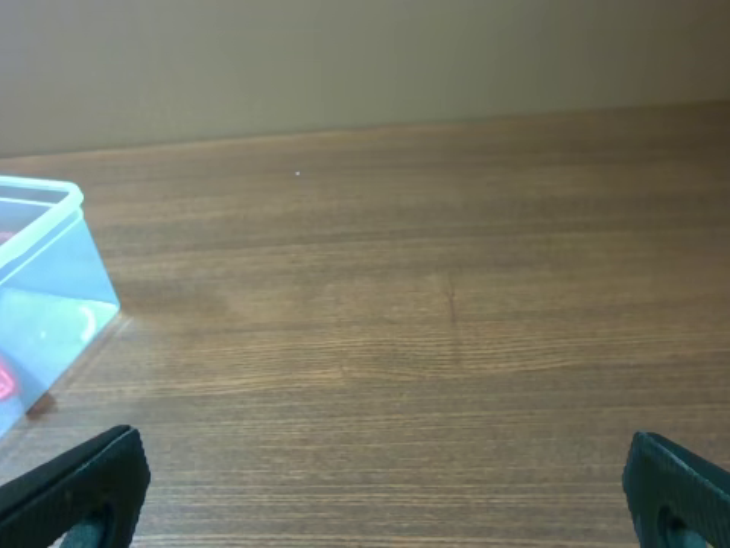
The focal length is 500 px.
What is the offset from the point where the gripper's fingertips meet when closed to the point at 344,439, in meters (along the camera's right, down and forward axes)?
(-0.015, 0.058, 0.182)

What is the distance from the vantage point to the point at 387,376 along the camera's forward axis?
0.308 metres

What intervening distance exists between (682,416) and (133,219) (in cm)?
46.9

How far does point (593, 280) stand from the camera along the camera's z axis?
362 millimetres

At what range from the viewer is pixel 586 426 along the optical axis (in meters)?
0.269

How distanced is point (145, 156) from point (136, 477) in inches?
22.41

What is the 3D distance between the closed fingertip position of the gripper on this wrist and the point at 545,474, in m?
0.193

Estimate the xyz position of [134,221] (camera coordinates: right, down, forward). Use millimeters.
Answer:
(-218, -50, 475)

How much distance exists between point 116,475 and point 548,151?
527 millimetres

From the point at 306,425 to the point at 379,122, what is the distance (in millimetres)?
423

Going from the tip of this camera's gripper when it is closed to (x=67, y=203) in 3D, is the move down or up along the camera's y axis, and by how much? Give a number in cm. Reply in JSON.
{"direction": "up", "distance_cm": 7.7}

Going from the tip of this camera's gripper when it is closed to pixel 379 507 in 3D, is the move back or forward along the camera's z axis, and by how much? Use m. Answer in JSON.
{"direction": "forward", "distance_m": 0.151}

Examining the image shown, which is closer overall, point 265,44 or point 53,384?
point 53,384

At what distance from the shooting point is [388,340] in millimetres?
332

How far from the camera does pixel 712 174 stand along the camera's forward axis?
0.464 m

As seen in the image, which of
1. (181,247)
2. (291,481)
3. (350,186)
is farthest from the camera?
(350,186)

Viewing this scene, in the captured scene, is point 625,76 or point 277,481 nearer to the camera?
point 277,481

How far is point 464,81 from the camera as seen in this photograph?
574 mm

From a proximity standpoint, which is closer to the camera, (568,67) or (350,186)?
(350,186)

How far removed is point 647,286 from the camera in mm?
351

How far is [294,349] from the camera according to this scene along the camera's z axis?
33.3cm

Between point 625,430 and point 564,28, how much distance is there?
458 mm

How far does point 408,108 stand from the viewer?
595 millimetres

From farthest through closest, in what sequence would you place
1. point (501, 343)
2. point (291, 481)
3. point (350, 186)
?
point (350, 186) → point (501, 343) → point (291, 481)

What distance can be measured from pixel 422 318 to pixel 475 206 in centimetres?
15.5

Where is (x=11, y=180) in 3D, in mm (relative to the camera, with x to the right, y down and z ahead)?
(-234, -62, 334)

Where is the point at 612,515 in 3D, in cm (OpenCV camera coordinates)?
(11.9, 11.6, 23.2)
